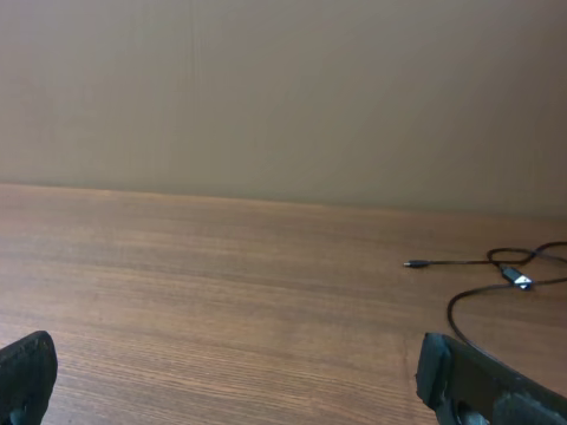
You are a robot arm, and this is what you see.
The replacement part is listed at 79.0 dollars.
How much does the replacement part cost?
79.0 dollars

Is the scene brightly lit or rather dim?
Rather dim, with soft light

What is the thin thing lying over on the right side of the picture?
A black cable

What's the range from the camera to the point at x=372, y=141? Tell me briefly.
Its depth is about 60 centimeters.

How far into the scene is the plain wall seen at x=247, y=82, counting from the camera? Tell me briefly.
58 centimeters or so.

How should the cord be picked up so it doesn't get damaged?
Gently, without yanking or kinking it

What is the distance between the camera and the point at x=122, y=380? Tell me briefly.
Roughly 30 centimeters from the viewpoint.

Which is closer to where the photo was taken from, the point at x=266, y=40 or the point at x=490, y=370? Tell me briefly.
Going with the point at x=490, y=370.

